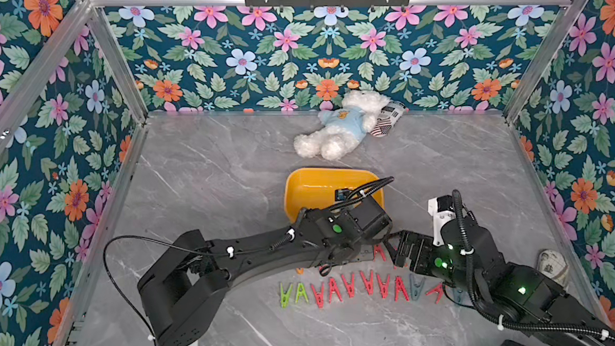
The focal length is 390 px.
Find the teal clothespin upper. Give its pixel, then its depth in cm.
(416, 289), 86.9 cm
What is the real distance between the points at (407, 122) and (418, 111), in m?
0.08
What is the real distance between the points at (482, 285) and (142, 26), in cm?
98.0
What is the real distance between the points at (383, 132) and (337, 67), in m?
0.23
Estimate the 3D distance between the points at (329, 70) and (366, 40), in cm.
14.1
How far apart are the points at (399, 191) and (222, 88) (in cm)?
60.9
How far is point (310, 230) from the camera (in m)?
0.60
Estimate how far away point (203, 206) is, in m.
1.02
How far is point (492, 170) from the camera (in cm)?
109.3
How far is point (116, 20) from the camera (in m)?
1.02
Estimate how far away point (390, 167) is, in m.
1.08
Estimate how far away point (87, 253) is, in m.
0.99
